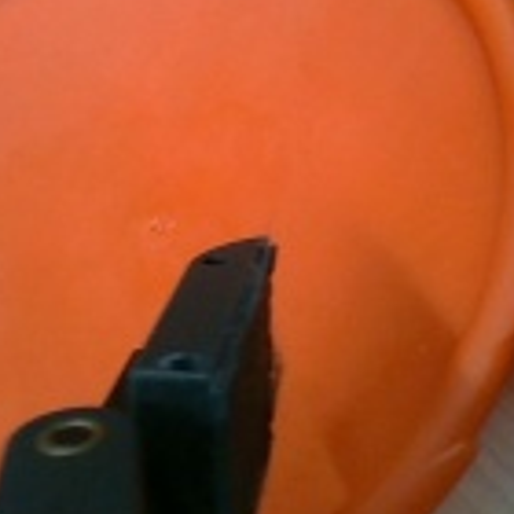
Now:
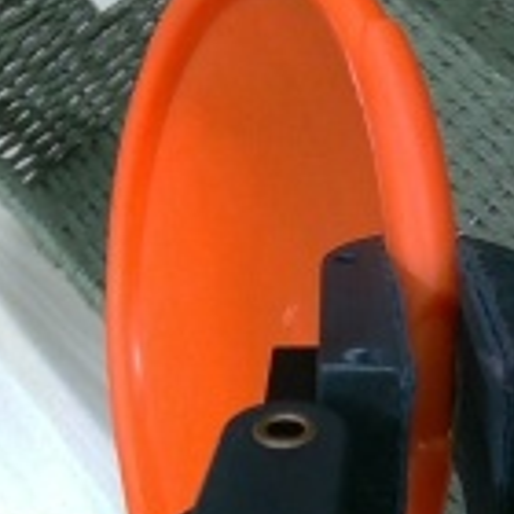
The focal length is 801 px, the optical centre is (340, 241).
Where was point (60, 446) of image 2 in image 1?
out of view
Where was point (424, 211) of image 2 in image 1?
moved
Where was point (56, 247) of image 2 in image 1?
out of view
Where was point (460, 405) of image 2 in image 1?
on the gripper
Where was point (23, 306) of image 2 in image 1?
out of view
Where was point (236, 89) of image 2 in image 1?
out of view
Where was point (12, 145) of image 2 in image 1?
out of view
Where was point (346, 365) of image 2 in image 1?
on the gripper
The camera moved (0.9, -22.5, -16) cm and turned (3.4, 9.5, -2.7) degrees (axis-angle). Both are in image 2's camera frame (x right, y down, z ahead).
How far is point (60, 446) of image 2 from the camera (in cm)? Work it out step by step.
Same point in image 1: out of view, so can't triangulate
Estimated depth ≈ 37.8 cm
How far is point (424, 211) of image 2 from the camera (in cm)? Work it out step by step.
Same point in image 1: it moved, so can't triangulate
Estimated depth ≈ 9.4 cm
